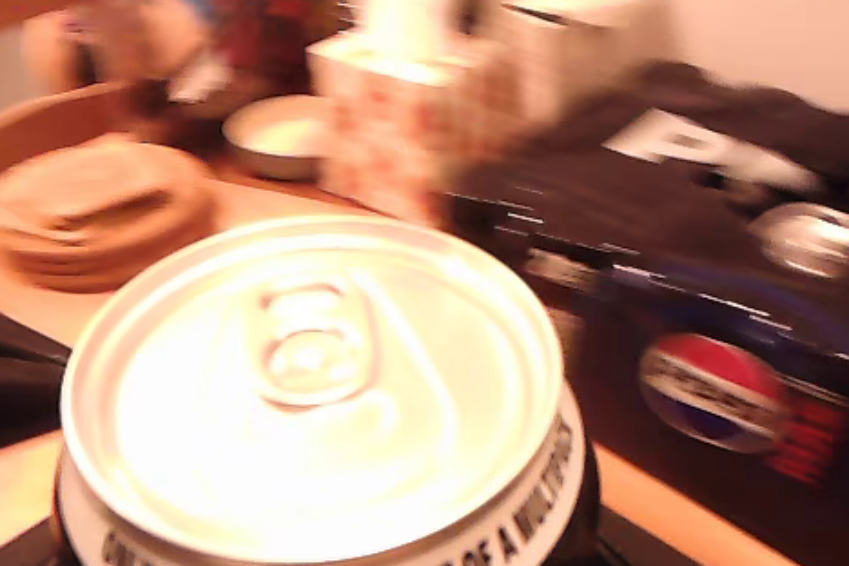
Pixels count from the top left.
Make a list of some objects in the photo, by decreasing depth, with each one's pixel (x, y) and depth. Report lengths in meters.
small round bowl: [278, 138]; 0.749 m
tissue box: [400, 129]; 0.615 m

